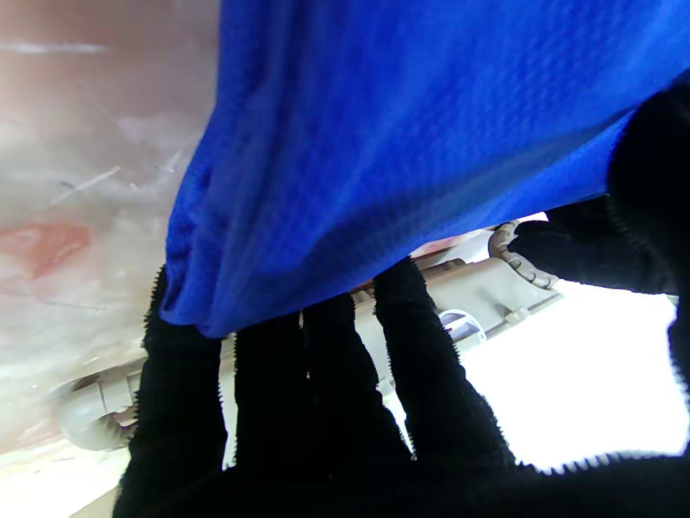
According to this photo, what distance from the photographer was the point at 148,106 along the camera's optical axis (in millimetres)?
77

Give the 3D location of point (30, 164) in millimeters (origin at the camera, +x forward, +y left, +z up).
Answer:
(76, 61, 18)

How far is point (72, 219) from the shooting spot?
94 millimetres

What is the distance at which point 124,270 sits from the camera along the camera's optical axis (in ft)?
0.398

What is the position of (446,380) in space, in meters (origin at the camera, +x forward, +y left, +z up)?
(0.097, -0.025, -0.030)

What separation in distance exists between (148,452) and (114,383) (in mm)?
121

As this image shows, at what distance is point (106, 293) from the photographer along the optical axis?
12.8 centimetres

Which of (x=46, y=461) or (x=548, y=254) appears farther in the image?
(x=46, y=461)

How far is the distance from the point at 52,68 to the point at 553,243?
18.8cm

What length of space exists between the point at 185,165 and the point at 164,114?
0.016 m

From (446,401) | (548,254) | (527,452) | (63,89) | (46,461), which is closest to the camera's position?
(63,89)

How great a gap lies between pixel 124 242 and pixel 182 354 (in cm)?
3.6

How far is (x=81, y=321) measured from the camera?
137mm

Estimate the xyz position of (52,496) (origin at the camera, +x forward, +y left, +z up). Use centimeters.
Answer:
(36.2, 26.8, -21.8)

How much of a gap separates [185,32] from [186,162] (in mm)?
32

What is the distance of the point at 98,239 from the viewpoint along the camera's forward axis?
0.104 meters

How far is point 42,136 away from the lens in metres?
0.073

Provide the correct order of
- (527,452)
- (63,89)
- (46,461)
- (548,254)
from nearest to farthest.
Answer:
(63,89), (548,254), (46,461), (527,452)

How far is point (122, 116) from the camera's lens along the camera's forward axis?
7.6cm

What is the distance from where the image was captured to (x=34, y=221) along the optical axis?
89 mm

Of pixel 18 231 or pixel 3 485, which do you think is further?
pixel 3 485

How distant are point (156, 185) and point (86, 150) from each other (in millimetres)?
19

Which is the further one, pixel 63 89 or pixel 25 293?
pixel 25 293
